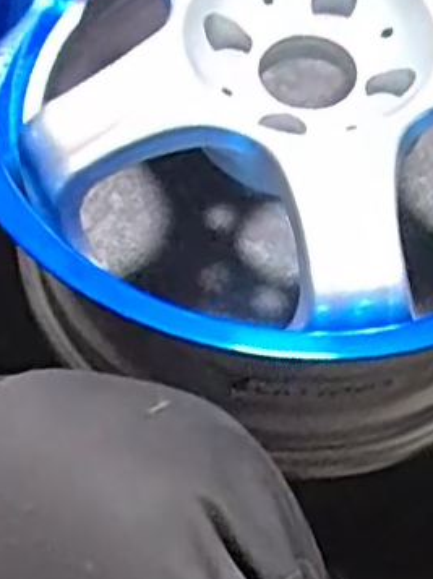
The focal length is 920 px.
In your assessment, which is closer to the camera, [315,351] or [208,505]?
[208,505]

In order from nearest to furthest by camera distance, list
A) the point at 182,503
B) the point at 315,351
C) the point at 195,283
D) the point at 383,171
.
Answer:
the point at 182,503
the point at 315,351
the point at 383,171
the point at 195,283

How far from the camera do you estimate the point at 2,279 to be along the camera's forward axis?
684 millimetres

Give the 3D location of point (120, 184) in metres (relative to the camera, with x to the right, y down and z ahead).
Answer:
(-0.069, -0.076, 0.704)

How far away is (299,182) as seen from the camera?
0.543m

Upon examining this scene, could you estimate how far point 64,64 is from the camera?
660 mm

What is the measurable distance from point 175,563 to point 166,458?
0.095ft

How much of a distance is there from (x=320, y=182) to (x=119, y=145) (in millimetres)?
117

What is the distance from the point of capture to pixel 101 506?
0.233 meters

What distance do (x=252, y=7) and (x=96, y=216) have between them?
0.209 metres

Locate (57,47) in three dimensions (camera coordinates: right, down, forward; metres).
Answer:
(-0.104, -0.158, 0.650)

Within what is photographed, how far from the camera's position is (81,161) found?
518mm

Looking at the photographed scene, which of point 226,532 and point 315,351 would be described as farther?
point 315,351

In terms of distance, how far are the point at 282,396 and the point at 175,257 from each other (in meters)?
0.166

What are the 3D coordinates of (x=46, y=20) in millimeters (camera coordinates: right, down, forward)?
(-109, -172, 638)

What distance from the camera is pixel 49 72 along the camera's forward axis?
25.54 inches

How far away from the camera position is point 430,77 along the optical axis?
1.707 ft

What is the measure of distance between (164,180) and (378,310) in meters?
0.266

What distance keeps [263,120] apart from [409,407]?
206mm

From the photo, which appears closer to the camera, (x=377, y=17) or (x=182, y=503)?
(x=182, y=503)

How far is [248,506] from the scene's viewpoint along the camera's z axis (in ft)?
0.840

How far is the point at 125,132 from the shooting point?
51.8 centimetres

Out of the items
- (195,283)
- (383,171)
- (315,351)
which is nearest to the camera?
(315,351)
